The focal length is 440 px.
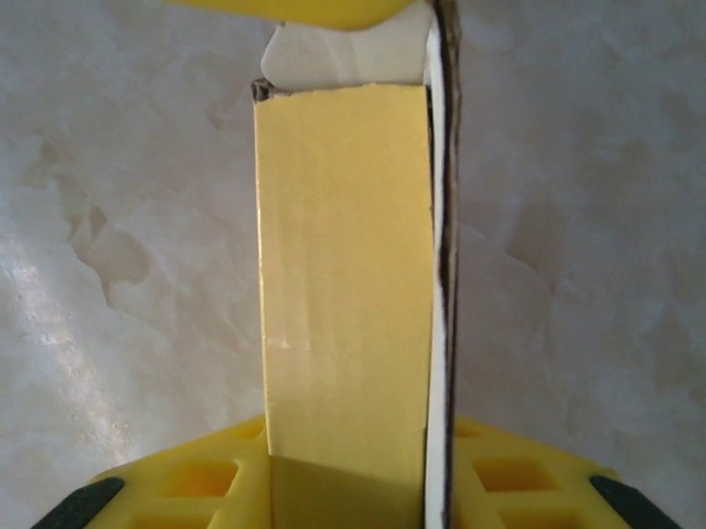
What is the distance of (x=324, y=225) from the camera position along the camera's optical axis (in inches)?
2.57

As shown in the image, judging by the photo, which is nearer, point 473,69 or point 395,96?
point 395,96

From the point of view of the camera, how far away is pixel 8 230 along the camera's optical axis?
0.632 ft

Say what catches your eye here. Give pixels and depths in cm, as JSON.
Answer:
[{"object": "paper box", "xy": [348, 276], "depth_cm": 6.5}, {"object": "marbled beige table", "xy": [132, 220], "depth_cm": 19.6}]

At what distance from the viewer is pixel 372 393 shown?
64 millimetres

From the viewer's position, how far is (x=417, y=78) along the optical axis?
2.45 inches

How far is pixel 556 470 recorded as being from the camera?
0.066 metres

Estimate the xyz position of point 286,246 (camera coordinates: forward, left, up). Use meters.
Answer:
(0.066, 0.010, 0.003)

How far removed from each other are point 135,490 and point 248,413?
0.142m

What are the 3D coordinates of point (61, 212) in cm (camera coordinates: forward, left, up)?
(19.4, 13.2, 2.6)

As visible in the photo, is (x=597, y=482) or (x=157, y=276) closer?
(x=597, y=482)

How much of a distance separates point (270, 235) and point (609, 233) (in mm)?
198

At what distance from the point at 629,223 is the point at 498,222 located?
0.217 feet

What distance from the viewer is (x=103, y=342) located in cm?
19.4

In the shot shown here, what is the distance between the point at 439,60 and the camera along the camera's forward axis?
0.060 m

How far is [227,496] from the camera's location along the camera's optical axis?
0.061 m

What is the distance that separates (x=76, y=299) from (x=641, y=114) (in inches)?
11.12
